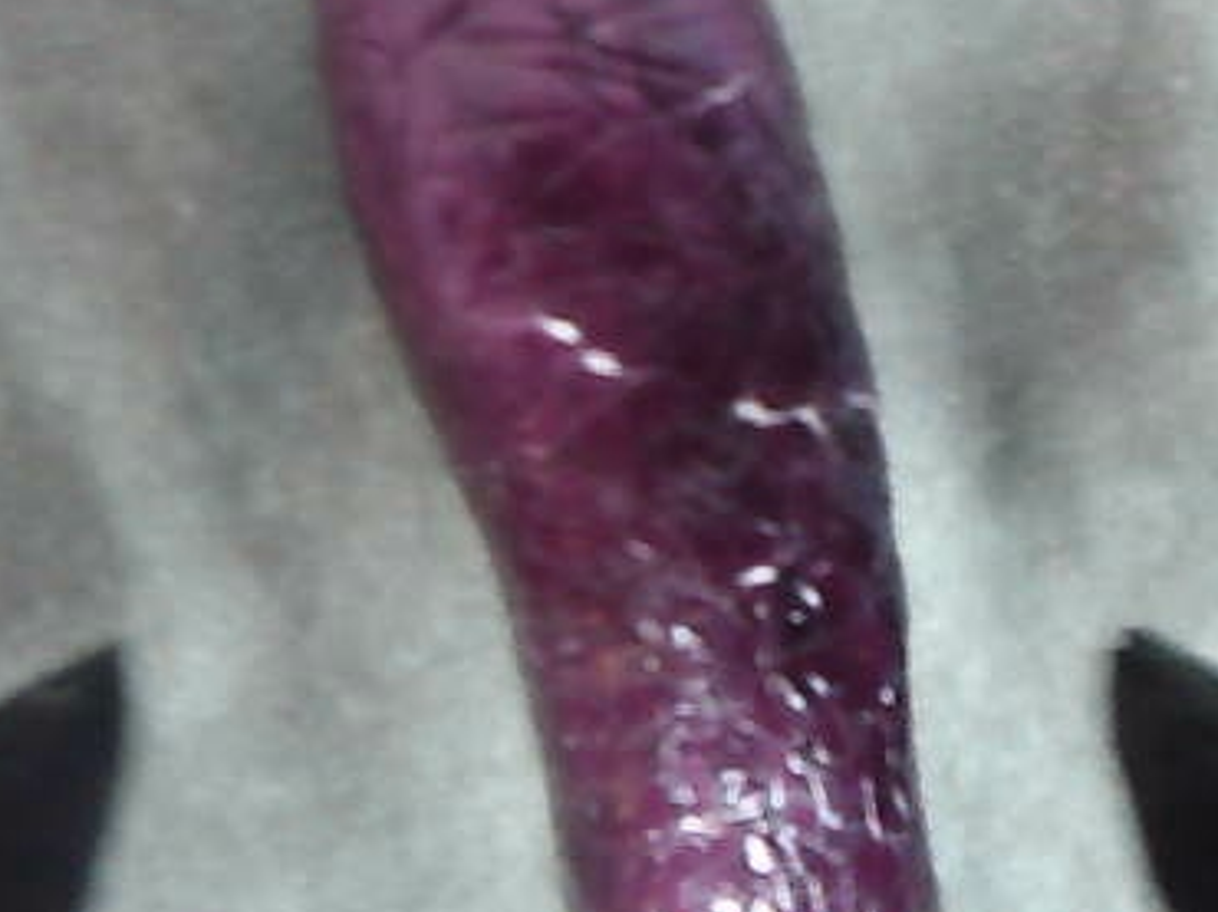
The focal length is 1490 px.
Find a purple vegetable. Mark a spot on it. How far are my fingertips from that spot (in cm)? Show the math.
Where the fingertips would meet: at (619, 685), depth: about 13.3 cm
Purple vegetable: at (666, 482), depth: about 11.6 cm
Ahead = object depth - fingertip depth = 11.6 - 13.3 = -1.7 cm
Right of the fingertips: about 0.4 cm
Down from the fingertips: about -1.9 cm
Straight-line distance = sqrt(ahead^2 + right^2 + down^2) = sqrt((-1.7)^2 + 0.4^2 + (-1.9)^2) = 2.6 cm
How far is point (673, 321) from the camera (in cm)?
11.5
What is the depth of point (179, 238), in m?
0.144
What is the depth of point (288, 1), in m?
0.144
